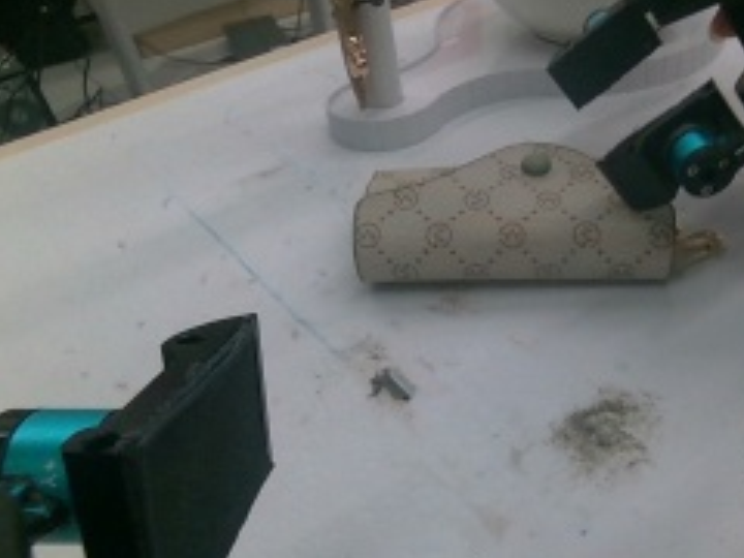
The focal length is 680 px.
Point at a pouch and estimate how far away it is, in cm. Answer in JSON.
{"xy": [516, 215], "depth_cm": 22.5}
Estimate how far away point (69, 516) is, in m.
0.073
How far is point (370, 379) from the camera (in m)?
0.215
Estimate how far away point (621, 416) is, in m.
0.195
